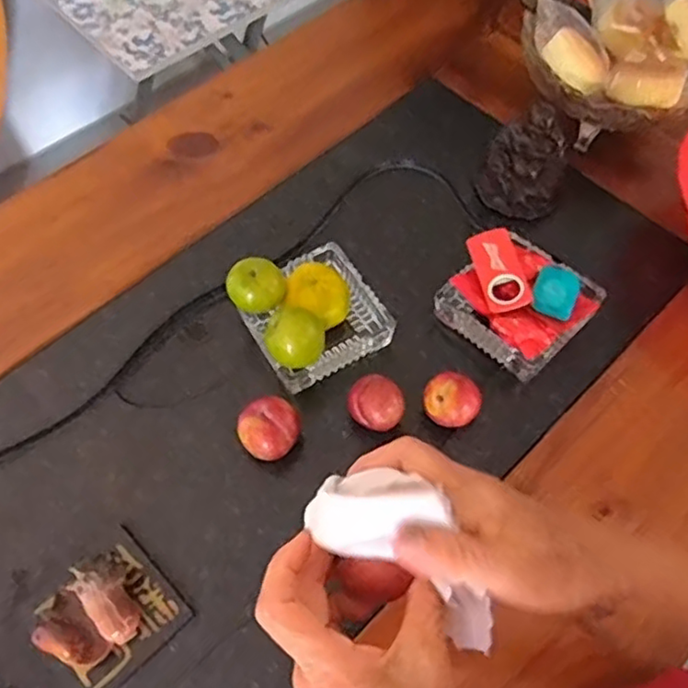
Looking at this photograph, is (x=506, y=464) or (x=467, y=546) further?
(x=506, y=464)

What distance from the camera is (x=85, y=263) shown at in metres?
0.674

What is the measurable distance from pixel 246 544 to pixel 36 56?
4.398 feet

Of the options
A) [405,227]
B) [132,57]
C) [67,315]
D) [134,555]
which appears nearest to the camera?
[134,555]

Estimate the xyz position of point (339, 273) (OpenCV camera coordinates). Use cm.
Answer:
(-0.4, -7.1, 66.5)

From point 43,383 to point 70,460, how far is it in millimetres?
83

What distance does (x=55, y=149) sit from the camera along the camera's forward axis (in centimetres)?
166.2

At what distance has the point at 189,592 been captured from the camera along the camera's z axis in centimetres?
53.8

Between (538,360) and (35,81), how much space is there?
54.95 inches

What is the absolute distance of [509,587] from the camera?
292 mm

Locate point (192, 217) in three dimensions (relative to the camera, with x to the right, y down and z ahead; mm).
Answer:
(-163, -136, 709)

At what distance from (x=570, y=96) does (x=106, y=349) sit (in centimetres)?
53.4

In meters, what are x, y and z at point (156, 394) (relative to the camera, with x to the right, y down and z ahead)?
(-0.178, 0.048, 0.628)

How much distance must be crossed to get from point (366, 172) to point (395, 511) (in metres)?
0.525

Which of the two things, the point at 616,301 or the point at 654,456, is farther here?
the point at 616,301

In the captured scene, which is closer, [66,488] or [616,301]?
[66,488]

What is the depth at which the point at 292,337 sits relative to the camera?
0.584 metres

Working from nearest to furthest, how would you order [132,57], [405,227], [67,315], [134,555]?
[134,555] → [67,315] → [405,227] → [132,57]

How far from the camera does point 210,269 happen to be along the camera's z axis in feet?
2.257

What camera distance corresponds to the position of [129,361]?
2.113 feet

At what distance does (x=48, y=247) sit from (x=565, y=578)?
0.601m

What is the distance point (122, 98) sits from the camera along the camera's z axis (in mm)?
1605

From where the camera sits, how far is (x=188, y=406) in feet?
2.042
